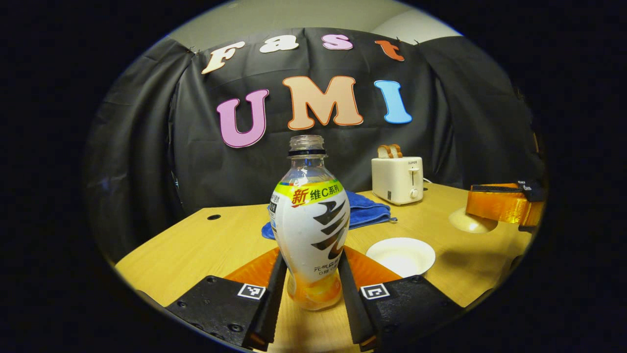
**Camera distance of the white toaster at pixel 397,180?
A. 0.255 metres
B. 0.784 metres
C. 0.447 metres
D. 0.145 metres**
C.

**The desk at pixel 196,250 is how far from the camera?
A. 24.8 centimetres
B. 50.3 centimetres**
A.

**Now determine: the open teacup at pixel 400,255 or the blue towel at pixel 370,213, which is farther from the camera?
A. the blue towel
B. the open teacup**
A.

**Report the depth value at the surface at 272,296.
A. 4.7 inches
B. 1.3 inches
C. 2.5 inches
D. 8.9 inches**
C.

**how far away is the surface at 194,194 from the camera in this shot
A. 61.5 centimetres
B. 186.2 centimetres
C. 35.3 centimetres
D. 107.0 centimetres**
A.

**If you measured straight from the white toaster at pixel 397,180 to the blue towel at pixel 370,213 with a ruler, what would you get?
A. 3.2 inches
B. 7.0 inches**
B.

